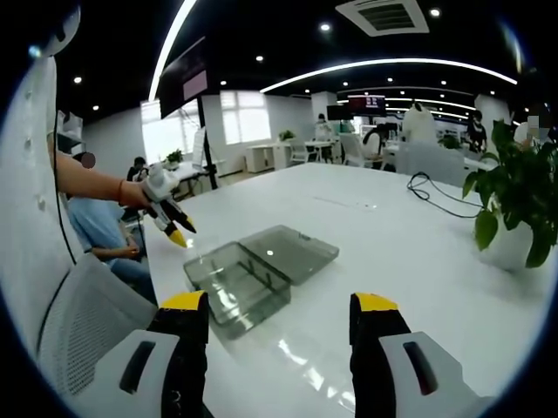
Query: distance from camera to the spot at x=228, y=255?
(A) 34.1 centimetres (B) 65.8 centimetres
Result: (A)
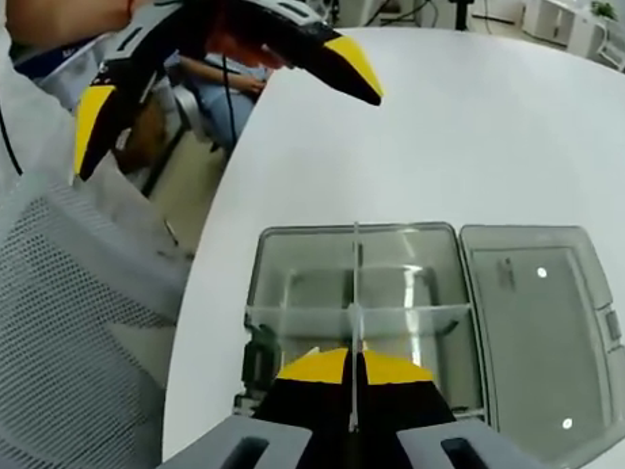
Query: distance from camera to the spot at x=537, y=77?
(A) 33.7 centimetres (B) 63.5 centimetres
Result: (A)
